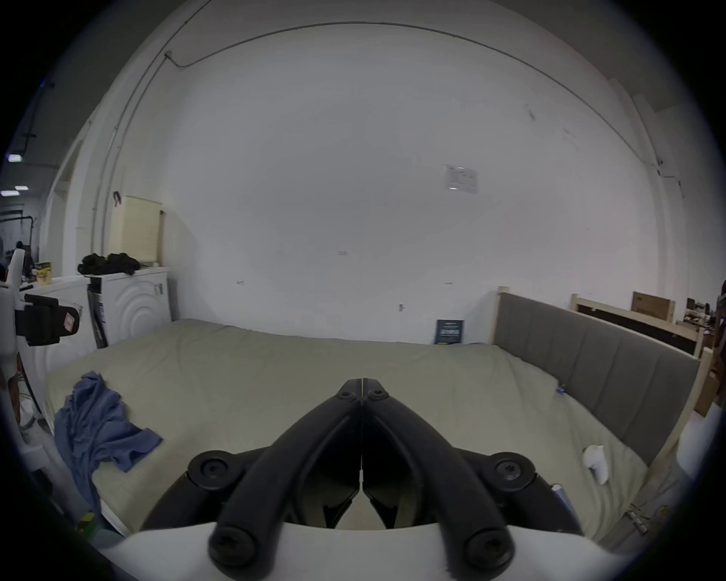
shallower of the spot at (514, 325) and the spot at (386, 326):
The spot at (514, 325).
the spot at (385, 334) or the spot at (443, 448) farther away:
The spot at (385, 334).
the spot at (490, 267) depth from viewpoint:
45.5 inches.
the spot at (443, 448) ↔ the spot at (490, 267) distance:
53.0 inches.
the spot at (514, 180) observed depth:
42.3 inches.
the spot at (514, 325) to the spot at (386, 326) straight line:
27.7 inches.
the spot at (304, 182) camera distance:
43.9 inches.
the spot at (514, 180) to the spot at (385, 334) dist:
52.3 inches.
